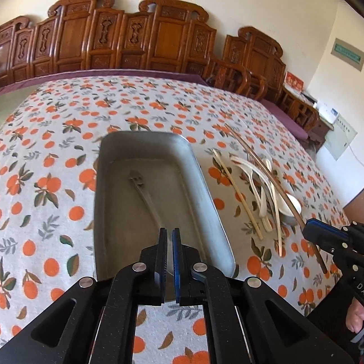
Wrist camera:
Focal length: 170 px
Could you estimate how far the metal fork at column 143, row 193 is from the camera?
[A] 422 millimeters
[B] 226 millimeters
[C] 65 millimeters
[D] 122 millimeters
[B] 226 millimeters

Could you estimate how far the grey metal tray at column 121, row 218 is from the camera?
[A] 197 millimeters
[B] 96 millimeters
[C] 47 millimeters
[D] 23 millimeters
[A] 197 millimeters

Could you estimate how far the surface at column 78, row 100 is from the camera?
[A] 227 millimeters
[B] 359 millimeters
[B] 359 millimeters

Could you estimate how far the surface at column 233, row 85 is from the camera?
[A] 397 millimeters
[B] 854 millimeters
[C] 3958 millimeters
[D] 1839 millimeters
[B] 854 millimeters

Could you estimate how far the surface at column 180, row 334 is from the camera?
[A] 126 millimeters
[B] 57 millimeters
[A] 126 millimeters

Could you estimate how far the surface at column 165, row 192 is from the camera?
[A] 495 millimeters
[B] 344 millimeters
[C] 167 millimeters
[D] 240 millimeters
[D] 240 millimeters

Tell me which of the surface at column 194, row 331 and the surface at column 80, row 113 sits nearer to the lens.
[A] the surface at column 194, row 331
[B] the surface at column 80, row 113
[A] the surface at column 194, row 331

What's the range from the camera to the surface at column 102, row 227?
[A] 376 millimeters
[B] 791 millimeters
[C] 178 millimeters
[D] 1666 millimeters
[C] 178 millimeters

